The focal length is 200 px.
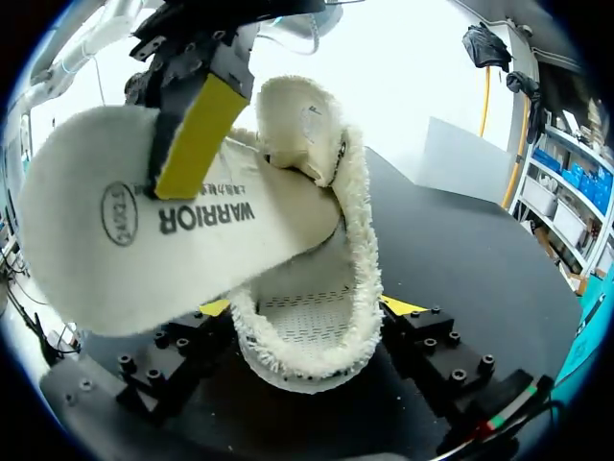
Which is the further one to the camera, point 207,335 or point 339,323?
point 339,323

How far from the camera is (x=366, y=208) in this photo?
101mm

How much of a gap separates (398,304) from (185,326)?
95 mm

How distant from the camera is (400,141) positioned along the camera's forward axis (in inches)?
15.78

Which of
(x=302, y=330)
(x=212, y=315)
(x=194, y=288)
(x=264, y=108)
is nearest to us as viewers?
(x=194, y=288)

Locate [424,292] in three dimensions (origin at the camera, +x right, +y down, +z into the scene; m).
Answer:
(0.094, 0.052, 0.140)

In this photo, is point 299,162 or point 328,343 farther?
point 299,162

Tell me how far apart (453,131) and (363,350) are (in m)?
0.407

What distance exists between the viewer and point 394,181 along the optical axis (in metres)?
0.350

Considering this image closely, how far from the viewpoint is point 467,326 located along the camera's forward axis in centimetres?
10.8

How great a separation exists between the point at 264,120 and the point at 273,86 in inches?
1.19

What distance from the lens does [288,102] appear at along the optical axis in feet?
0.465

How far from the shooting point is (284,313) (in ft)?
0.354

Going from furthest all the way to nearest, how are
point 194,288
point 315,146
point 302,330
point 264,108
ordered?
point 315,146 > point 264,108 > point 302,330 > point 194,288

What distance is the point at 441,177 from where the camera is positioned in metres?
0.337

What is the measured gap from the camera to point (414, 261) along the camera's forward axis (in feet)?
0.560

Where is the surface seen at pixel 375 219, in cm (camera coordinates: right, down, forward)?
(7.8, -1.2, 22.9)

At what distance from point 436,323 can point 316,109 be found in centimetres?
16.3

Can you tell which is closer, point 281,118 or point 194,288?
point 194,288

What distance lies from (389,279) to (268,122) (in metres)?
0.163

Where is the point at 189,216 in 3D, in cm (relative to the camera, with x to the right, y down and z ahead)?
(-4.1, -0.4, 6.1)

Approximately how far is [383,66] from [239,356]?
3.704 feet

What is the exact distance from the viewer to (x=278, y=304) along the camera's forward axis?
0.113m
